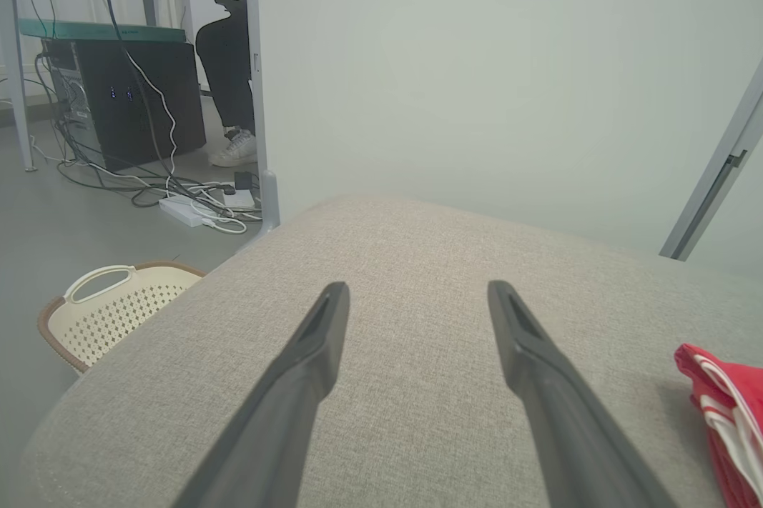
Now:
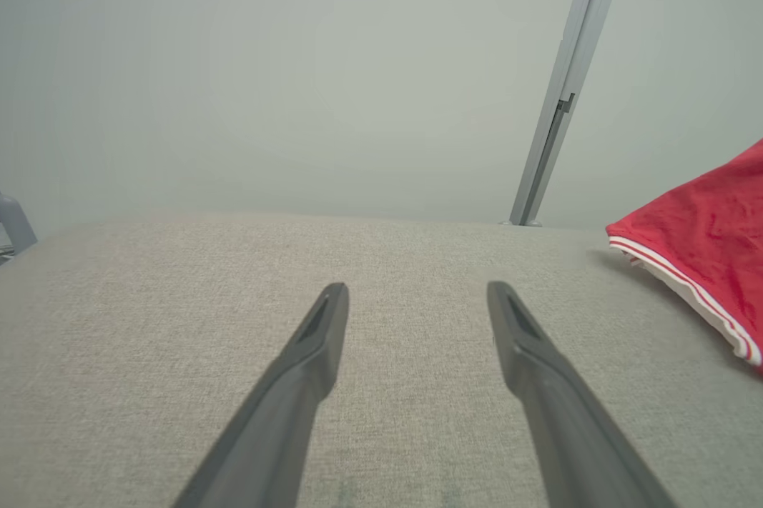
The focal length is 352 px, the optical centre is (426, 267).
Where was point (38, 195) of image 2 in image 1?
[292, 174]
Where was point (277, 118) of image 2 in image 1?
[472, 143]
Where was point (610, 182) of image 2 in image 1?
out of view
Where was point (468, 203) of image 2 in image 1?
[617, 237]
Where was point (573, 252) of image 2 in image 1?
[721, 284]
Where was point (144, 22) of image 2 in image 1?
[398, 66]
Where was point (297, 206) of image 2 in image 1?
[467, 213]
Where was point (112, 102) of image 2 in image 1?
[361, 118]
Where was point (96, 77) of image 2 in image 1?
[355, 100]
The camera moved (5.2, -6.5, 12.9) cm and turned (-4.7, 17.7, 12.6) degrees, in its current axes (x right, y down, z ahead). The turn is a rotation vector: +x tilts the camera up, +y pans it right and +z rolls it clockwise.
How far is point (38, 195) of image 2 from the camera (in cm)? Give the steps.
Same point in image 1: (292, 174)
Lens distortion: too large to triangulate
Depth by eye ≈ 58.4 cm
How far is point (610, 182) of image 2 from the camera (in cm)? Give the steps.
Same point in image 1: out of view, so can't triangulate
Depth by eye ≈ 75.2 cm
